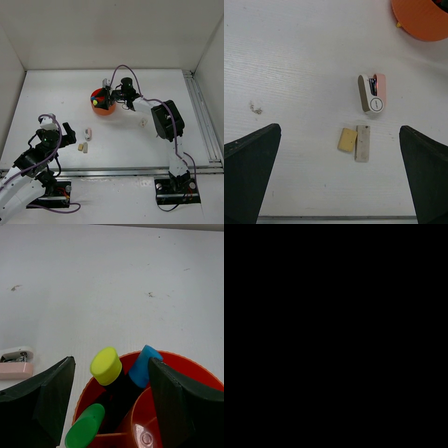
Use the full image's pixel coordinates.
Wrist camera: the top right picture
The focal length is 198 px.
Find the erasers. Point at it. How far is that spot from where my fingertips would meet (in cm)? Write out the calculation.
Where the fingertips would meet: pixel (338, 128), depth ≈ 14.9 cm
Erasers: pixel (348, 139), depth ≈ 29.4 cm
Ahead = object depth - fingertip depth = 29.4 - 14.9 = 14.5 cm
Right of the fingertips ≈ 0.8 cm
Down from the fingertips ≈ 3.3 cm
Distance = √(ahead² + right² + down²) = √(14.5² + 0.8² + 3.3²) = 14.9 cm
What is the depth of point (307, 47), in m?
0.312
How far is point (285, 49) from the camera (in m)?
0.302
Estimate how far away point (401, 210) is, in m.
0.311
